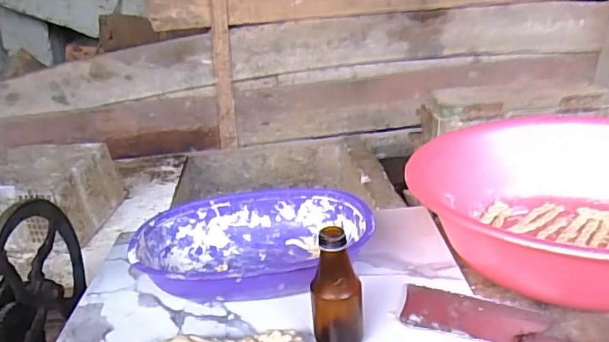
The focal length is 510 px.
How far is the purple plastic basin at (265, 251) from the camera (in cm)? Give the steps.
Opposite edges: (127, 255), (375, 229)
Actual size ≈ 33.0 cm
Size in pixels = √((375 − 127)² + (255 − 229)²) = 249 px
Depth = focal length × actual size ÷ size in pixels = 510 × 33.0 ÷ 249 = 67.6 cm
